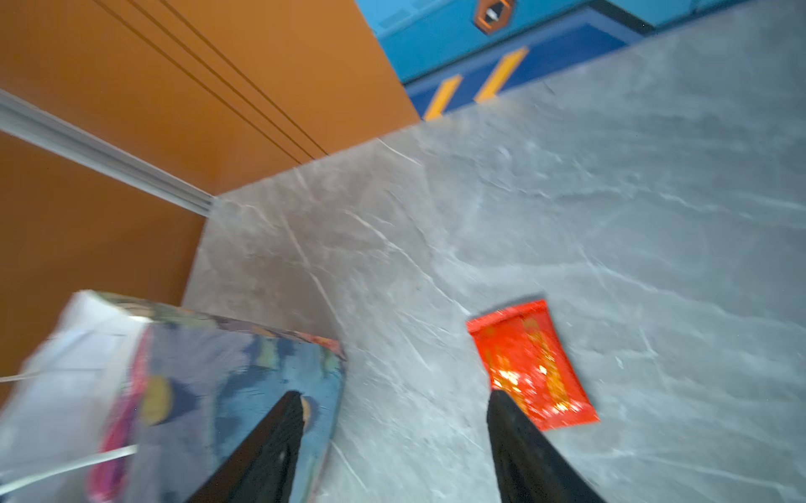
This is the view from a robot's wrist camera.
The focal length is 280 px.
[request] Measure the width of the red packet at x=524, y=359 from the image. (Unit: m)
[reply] Just about 0.072 m.
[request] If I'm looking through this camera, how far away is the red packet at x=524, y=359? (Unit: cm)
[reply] That's 27.2 cm.
